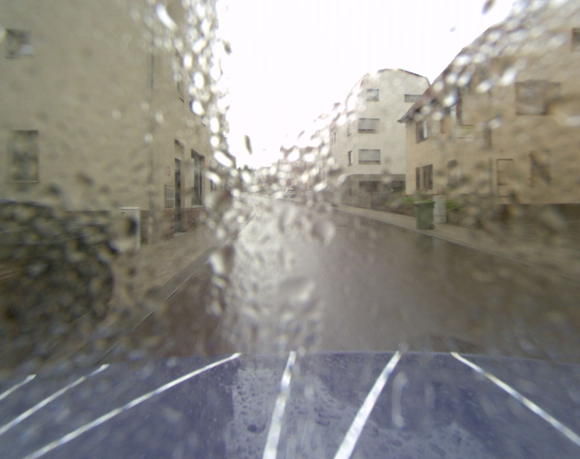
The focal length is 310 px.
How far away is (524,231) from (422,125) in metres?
8.10

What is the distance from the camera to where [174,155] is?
410 inches

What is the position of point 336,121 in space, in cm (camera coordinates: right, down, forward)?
(509, -1178, 3308)

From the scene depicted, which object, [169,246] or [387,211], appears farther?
[387,211]

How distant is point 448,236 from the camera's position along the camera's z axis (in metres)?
10.6

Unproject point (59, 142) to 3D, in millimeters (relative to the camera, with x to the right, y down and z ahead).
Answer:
(-6417, -2438, 8585)

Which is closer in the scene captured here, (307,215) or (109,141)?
(109,141)

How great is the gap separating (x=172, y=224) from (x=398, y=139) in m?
24.3

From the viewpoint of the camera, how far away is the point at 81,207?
8820 millimetres

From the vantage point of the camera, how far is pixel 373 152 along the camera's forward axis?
92.3 feet

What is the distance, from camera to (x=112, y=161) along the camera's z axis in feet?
28.6

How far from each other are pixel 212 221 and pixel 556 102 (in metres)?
15.4

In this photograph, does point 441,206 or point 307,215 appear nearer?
point 441,206

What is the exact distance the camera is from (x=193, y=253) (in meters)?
8.48

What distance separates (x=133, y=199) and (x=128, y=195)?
0.18 metres

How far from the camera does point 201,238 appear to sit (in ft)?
35.9

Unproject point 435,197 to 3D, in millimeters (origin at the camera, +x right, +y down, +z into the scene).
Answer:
(7310, -1620, 15557)

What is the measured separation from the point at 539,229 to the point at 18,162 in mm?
17197

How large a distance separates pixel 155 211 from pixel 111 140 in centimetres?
231

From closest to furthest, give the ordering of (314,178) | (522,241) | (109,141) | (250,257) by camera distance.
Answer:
(250,257)
(109,141)
(522,241)
(314,178)

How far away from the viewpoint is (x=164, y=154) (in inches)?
364

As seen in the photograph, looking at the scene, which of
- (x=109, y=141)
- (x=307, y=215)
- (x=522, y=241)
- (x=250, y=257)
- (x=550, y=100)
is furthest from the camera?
(x=307, y=215)

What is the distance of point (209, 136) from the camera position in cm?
1520
